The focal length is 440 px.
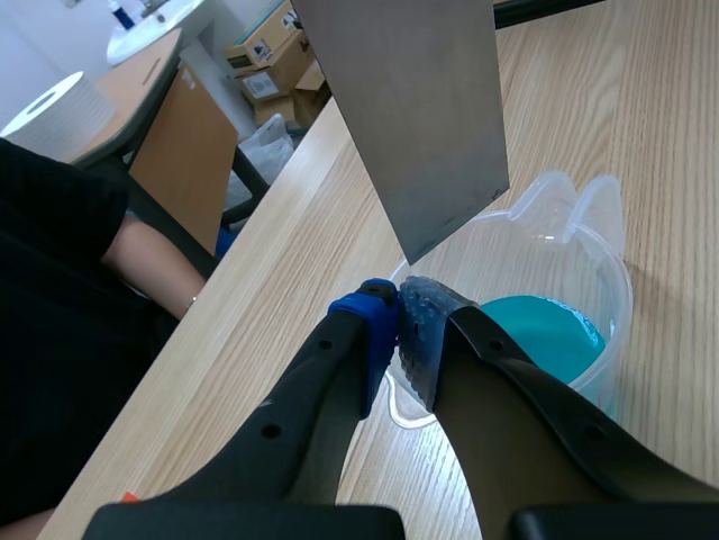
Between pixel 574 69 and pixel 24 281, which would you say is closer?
pixel 574 69

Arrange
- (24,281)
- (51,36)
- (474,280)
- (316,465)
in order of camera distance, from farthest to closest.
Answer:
(51,36) > (24,281) > (474,280) > (316,465)

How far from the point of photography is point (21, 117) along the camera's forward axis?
1000 mm

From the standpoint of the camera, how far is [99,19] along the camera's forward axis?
1925 millimetres

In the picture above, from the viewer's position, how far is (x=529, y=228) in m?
0.188

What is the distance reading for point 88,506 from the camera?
1.020 feet

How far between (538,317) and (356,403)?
146 millimetres

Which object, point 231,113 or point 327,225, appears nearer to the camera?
point 327,225

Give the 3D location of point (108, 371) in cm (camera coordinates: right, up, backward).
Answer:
(-29.1, -10.6, -50.2)

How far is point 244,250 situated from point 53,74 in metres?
2.073

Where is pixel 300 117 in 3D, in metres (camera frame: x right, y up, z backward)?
(-0.293, 0.765, -2.089)

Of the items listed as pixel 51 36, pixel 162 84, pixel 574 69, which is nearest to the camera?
pixel 574 69

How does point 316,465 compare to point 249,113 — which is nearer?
point 316,465

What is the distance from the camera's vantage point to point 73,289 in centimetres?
51.5

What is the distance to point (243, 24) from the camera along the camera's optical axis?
2094mm

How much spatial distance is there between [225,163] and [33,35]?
1.157 meters

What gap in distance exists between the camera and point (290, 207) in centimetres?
43.4

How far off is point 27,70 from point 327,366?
2.384 m

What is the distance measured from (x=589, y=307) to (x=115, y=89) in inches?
57.66

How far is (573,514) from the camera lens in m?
0.045

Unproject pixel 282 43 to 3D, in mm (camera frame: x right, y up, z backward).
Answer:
(-366, 1081, -2011)

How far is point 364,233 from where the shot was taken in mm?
359

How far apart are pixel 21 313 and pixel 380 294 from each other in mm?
504
